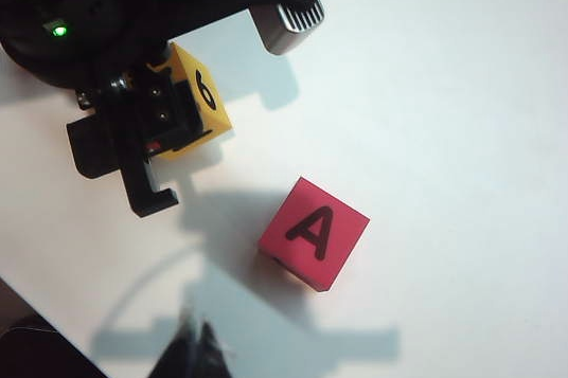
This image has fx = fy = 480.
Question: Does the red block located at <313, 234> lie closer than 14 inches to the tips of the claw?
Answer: yes

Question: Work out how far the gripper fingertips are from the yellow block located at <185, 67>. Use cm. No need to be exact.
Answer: about 20 centimeters

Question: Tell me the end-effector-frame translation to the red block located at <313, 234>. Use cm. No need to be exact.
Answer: right by 5 centimeters / down by 12 centimeters / forward by 16 centimeters

